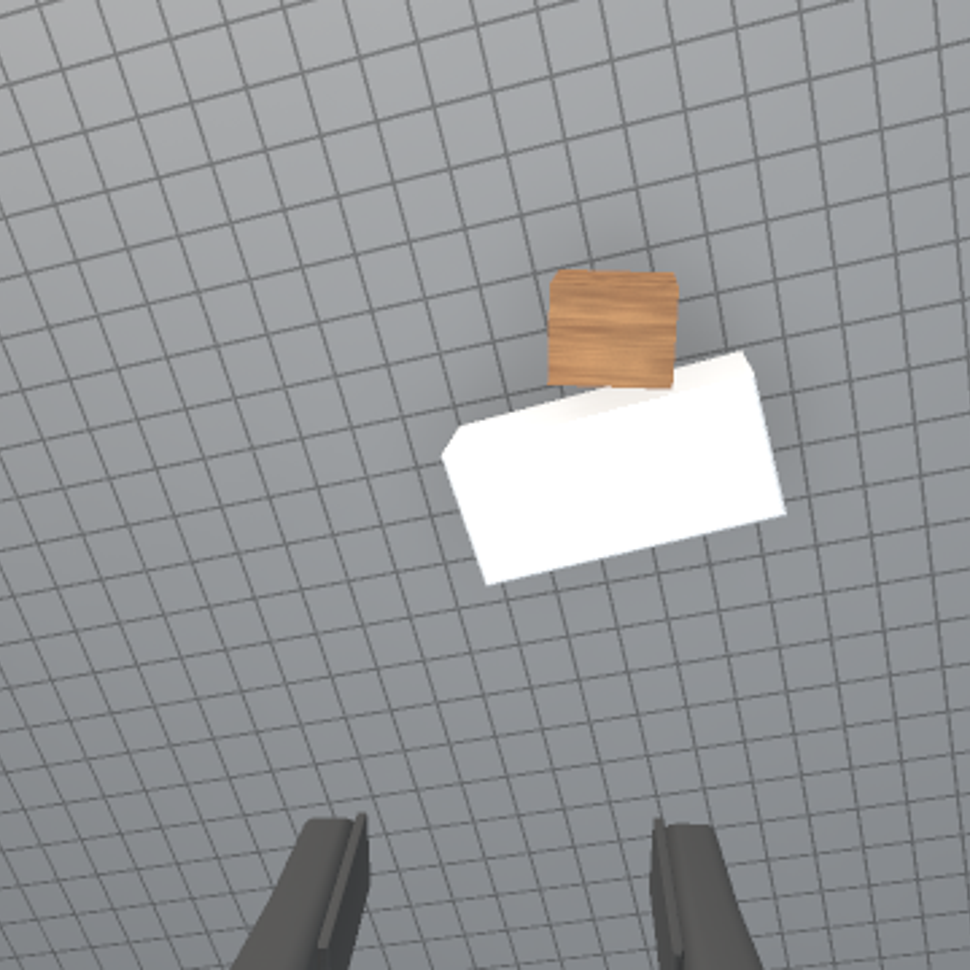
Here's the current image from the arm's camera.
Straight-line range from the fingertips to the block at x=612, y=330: 22.4 cm.
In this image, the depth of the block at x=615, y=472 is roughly 34.3 cm.
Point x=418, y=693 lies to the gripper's left.
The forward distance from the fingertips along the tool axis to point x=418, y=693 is 26.9 cm.
